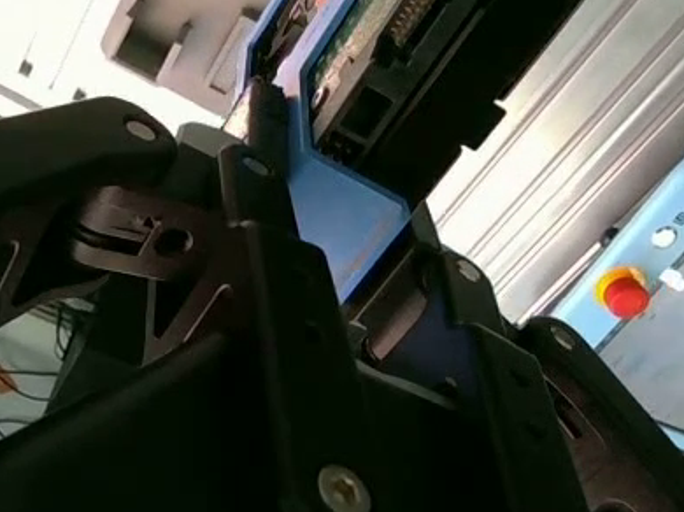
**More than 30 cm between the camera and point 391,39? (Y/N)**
N.

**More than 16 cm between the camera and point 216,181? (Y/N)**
N.

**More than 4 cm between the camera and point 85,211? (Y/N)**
Y.

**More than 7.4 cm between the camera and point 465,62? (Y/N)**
Y.

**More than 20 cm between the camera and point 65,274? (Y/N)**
N.

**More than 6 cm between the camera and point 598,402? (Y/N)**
Y.

